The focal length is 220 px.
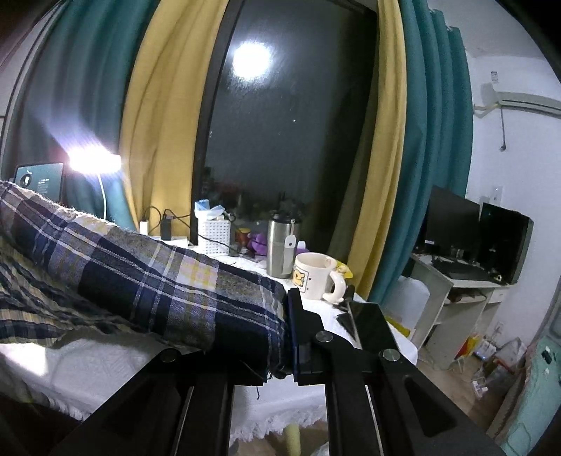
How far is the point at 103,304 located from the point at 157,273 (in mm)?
30

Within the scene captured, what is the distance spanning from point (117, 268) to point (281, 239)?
1.485 ft

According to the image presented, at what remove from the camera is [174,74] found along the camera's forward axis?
463mm

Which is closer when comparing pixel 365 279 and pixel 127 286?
pixel 127 286

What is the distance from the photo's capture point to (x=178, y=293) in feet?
0.272

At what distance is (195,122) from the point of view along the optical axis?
0.541 m

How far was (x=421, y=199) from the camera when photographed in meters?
0.774

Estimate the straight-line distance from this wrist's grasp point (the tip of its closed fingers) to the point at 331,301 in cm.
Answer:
34.7

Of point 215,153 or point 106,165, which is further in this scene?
point 215,153

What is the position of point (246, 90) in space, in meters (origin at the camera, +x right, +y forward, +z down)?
(-0.112, 0.632, -0.536)

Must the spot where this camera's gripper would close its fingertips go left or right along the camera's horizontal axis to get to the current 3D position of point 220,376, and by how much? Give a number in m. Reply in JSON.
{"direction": "left", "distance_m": 0.020}

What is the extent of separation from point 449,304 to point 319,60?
1.324 meters

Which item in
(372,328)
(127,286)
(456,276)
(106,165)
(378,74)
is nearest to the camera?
(127,286)

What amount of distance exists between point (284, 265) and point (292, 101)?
0.607 m

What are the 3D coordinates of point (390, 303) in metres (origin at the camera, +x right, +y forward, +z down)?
(0.552, 0.923, 0.312)

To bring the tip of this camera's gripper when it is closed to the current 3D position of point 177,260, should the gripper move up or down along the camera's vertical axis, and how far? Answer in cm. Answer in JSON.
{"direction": "up", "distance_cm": 2.7}

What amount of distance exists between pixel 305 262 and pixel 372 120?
0.612 meters

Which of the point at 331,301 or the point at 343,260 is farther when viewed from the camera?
the point at 343,260

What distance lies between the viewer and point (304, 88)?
68.3 cm

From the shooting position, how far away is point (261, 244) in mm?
641

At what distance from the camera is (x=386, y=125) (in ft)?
2.023

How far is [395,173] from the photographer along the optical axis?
0.663 m

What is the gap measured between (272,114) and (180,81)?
1.146 feet

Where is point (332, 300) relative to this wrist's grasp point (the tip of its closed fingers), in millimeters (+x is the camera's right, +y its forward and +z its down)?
(116, 313, 93)

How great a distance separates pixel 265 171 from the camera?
746mm

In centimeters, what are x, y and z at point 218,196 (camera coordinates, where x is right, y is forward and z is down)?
(-20.8, 72.4, -15.2)

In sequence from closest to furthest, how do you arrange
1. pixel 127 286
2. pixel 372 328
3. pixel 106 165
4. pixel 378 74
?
pixel 127 286, pixel 372 328, pixel 106 165, pixel 378 74
